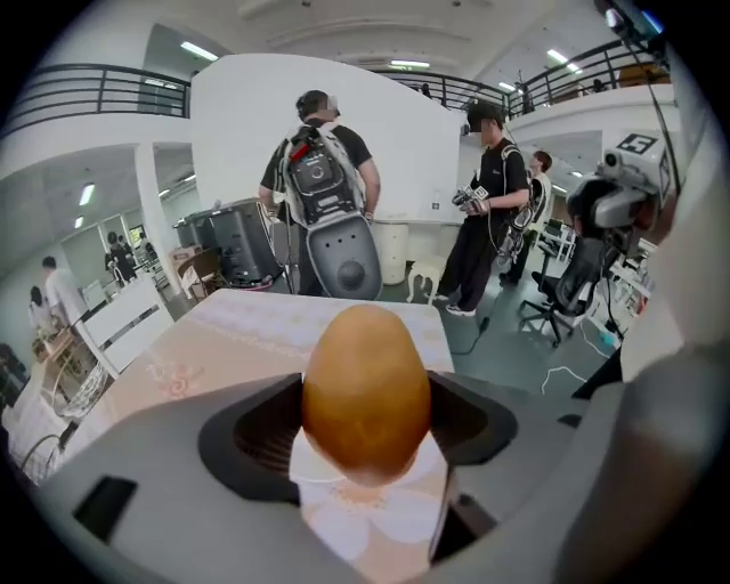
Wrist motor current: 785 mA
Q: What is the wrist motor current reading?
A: 785 mA
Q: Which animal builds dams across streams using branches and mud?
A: The beaver
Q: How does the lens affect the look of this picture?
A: The wide fisheye lens curves the room and leaves dark, rounded corners around the picture.
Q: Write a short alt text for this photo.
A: A gripper holds an egg-shaped object above a table while people wearing equipment stand in a large indoor workspace.
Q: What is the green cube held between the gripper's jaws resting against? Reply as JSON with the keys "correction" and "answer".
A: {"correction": "The held object is not a green cube; it is a brownish-orange, egg-shaped object.", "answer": "It is held between two dark gripper jaws."}
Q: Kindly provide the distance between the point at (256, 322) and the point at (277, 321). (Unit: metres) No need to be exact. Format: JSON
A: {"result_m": 0.06}
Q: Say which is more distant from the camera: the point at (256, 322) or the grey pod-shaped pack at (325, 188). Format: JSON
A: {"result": "grey pod-shaped pack at (325, 188)"}
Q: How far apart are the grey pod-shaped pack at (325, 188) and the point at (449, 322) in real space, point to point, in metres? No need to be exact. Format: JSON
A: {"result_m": 1.42}
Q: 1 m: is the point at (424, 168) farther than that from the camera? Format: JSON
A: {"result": true}
